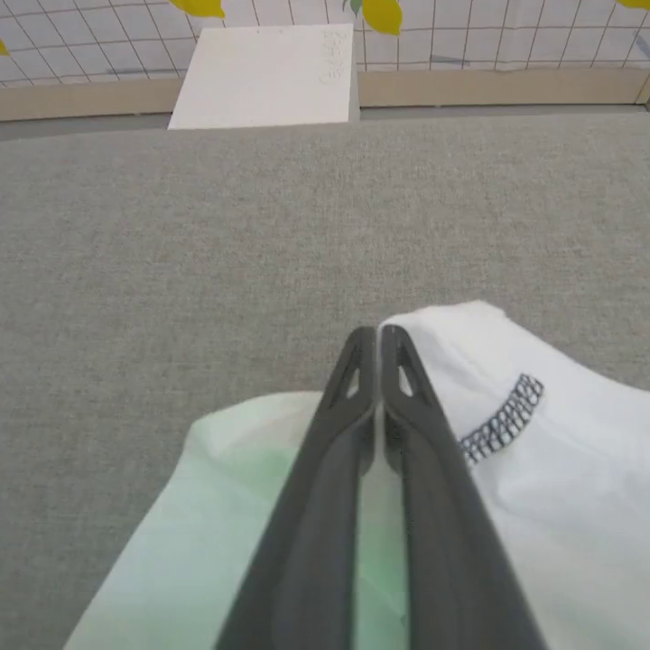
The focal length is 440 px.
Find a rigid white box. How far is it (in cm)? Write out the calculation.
Location: (264, 76)
Endpoints: (184, 79), (356, 72)
Apparent span = √((356 - 184)² + (79 - 72)²) = 172 px
Real span ≈ 23.5 cm
Distance from the camera = focal length · real span / apparent span = 440 · 23.5 / 172 = 60.1 cm
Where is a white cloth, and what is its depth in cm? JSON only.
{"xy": [645, 505], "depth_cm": 11.7}
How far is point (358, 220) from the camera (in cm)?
17.2
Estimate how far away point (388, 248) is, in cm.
16.5
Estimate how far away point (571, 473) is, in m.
0.121
